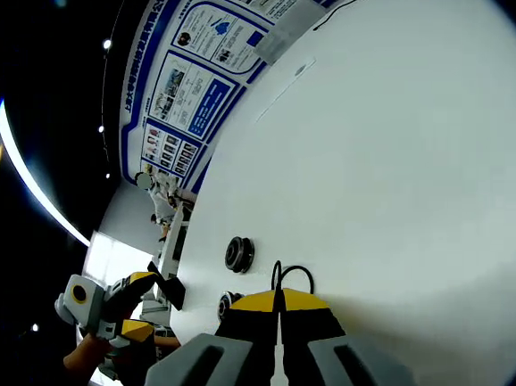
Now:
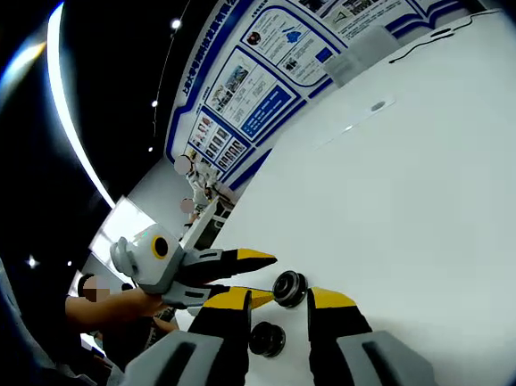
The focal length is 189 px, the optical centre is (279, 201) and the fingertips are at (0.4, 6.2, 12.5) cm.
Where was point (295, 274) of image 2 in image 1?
[239, 238]
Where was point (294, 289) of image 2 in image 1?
[240, 252]
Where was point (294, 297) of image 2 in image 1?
[242, 260]
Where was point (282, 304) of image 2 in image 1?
[235, 270]
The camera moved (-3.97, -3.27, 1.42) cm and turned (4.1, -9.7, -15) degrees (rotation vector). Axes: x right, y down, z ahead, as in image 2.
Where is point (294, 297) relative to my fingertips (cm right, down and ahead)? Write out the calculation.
Same point in image 1: (242, 260)
Lens distortion: too large to triangulate
Depth by eye ≈ 18.3 cm
Right of the camera ≈ 1.5 cm
Down from the camera ≈ 10.2 cm
From the fingertips = (right, down, depth) - fingertips = (1.5, 10.2, 18.3) - (0.4, 6.2, 12.5) = (1.1, 4.0, 5.8) cm
Between the fingers? no
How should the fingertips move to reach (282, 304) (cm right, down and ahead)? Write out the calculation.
Same point in image 1: (235, 270)
Lens distortion: too large to triangulate
Depth by eye ≈ 18.8 cm
Right of the camera ≈ 0.3 cm
Down from the camera ≈ 11.4 cm
From the fingertips = (right, down, depth) - fingertips = (0.3, 11.4, 18.8) - (0.4, 6.2, 12.5) = (-0.1, 5.2, 6.3) cm
Between the fingers? no
